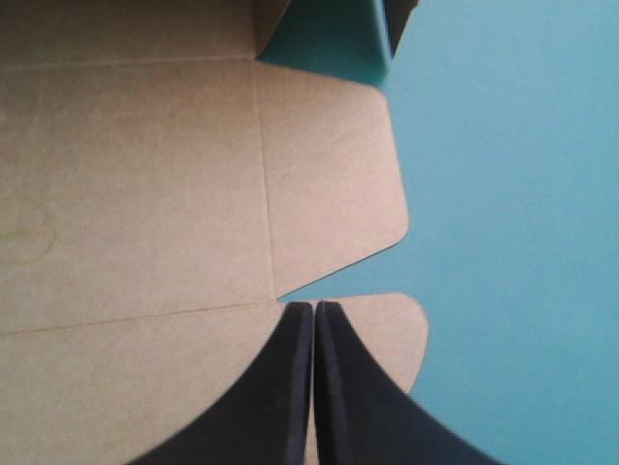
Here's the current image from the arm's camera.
how far forward along the gripper's pointing direction is the flat board at (146, 194) relative to the finger tips
Give it in mm. Answer: Approx. 188mm
How far should you strafe to line up with the flat board at (146, 194)? Give it in mm. Answer: 106mm left
